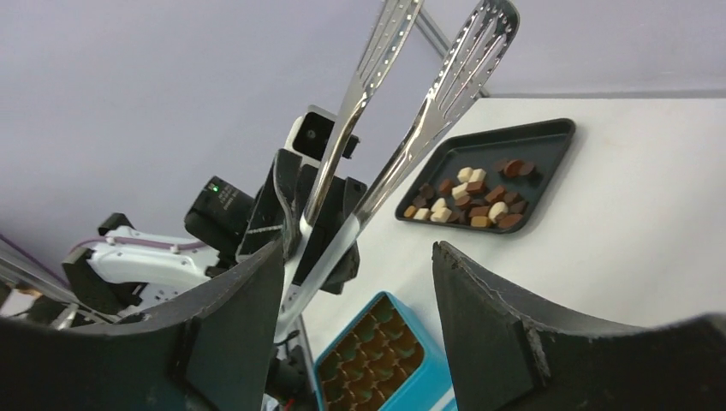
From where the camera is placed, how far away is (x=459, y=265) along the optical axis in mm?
112

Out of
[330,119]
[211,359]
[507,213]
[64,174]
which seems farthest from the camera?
[64,174]

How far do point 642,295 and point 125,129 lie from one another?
925 millimetres

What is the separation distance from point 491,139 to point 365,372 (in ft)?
1.705

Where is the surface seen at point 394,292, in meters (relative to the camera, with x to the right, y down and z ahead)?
(0.061, 0.158, 0.682)

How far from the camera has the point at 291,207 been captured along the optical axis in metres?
0.261

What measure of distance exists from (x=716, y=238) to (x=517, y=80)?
0.537 m

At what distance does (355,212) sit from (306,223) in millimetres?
31

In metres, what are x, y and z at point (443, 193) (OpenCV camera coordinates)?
(0.170, -0.027, 0.770)

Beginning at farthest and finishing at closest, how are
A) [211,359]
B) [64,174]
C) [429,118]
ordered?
[64,174], [429,118], [211,359]

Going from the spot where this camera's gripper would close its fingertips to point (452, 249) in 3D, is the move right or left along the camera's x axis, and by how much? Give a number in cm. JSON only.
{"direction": "right", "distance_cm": 3.3}

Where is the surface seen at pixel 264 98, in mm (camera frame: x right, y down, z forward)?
(-221, -248, 842)

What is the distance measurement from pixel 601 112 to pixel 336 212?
0.527 m

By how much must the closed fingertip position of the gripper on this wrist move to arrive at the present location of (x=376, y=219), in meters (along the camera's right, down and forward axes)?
(0.039, 0.015, 0.779)

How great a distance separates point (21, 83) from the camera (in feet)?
2.334

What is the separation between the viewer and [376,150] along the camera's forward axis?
0.954 metres

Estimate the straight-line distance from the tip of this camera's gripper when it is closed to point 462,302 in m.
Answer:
0.055

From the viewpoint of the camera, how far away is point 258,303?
10.8 cm

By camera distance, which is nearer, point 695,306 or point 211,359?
point 211,359

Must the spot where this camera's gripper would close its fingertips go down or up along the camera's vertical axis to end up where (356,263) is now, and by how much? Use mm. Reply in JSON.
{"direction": "down", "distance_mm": 20}

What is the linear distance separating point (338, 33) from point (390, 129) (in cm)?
25.8

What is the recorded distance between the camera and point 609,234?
449 mm

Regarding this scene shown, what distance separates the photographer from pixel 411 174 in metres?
0.945

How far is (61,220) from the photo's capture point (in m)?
0.795

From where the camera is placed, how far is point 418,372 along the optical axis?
450 millimetres

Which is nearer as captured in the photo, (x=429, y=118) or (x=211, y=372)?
(x=211, y=372)

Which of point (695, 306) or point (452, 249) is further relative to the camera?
point (695, 306)
